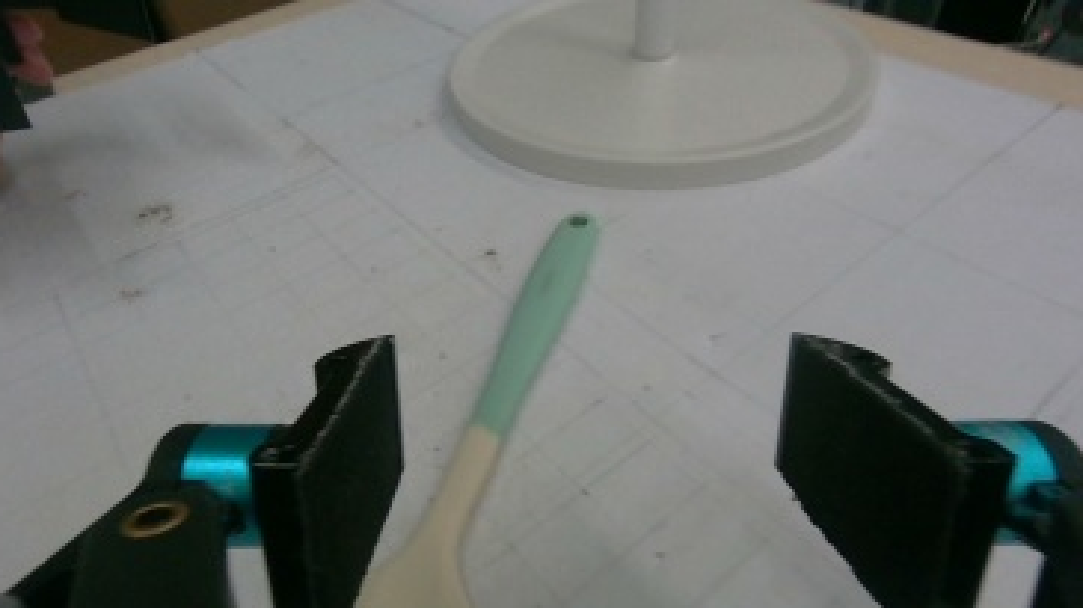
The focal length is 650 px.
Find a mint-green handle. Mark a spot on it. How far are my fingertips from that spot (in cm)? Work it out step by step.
Where the fingertips would meet: pixel (575, 392), depth ≈ 11.2 cm
Mint-green handle: pixel (559, 274), depth ≈ 22.6 cm
Ahead = object depth - fingertip depth = 22.6 - 11.2 = 11.4 cm
Right of the fingertips ≈ 0.3 cm
Down from the fingertips ≈ -3.5 cm
Total distance = √(ahead² + right² + down²) = √(11.4² + 0.3² + (-3.5)²) = 11.9 cm
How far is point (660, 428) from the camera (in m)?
0.178
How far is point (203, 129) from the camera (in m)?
0.330
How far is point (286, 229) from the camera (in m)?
0.261
